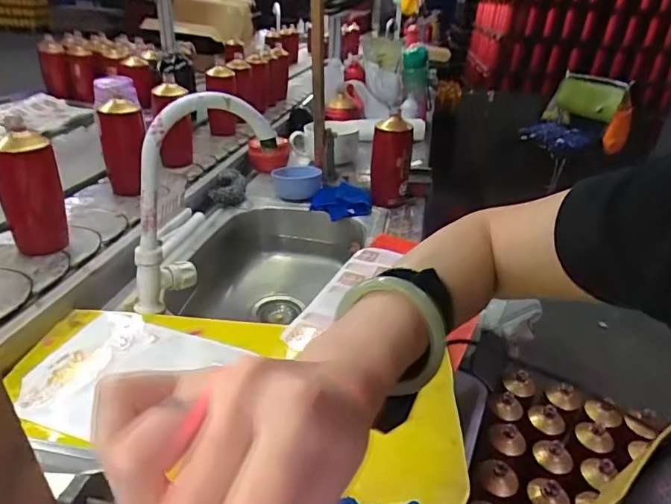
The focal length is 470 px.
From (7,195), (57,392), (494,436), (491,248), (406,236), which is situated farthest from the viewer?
(494,436)

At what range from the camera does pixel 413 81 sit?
1763 millimetres

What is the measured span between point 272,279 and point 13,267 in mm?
440

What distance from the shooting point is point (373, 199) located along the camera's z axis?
1.129 meters

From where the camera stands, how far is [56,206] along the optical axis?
2.441 ft

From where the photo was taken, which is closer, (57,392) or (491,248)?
(491,248)

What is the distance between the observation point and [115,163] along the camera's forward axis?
0.932 m

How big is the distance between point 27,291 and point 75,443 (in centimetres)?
29.2

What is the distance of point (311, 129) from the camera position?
1.311 m

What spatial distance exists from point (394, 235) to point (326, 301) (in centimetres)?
28.1

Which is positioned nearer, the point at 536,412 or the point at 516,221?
the point at 516,221

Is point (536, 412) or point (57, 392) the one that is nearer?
point (57, 392)

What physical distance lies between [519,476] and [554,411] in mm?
198

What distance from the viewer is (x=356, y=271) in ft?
2.472

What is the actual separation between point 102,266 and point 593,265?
0.656 metres

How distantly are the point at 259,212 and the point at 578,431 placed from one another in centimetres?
85.5

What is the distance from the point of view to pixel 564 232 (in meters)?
0.306

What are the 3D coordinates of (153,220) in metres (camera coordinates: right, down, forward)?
(-0.240, -0.042, 0.623)

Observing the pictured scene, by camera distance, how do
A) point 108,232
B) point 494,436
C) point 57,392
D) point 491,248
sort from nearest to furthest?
point 491,248
point 57,392
point 108,232
point 494,436

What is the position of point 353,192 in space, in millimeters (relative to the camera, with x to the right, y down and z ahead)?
(41, -132, 1056)

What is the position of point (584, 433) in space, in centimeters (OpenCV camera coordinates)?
(55.3, 40.2, 104.8)

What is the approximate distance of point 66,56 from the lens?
1.578 metres

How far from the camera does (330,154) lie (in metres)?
1.160
